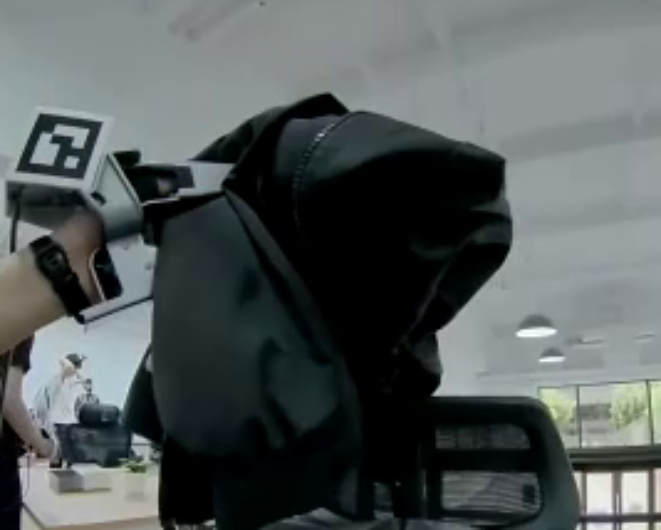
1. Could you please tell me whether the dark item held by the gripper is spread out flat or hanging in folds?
It is hanging in loose folds.
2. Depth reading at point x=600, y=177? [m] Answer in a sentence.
Its depth is about 3.33m.
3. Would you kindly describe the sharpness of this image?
Slightly soft and blurry.
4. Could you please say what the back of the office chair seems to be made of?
It seems to be made of dark mesh in a plastic frame.
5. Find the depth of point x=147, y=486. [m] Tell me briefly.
1.53m from the camera.
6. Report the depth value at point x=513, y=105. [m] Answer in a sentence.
It's about 2.87m away.
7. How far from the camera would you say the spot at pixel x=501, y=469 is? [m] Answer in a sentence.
I'd say 0.30m.
